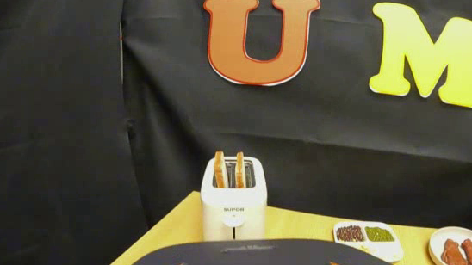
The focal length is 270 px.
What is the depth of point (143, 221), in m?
0.900
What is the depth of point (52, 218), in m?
0.601
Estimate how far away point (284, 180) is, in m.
0.776
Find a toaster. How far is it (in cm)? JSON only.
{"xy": [232, 207], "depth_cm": 44.5}
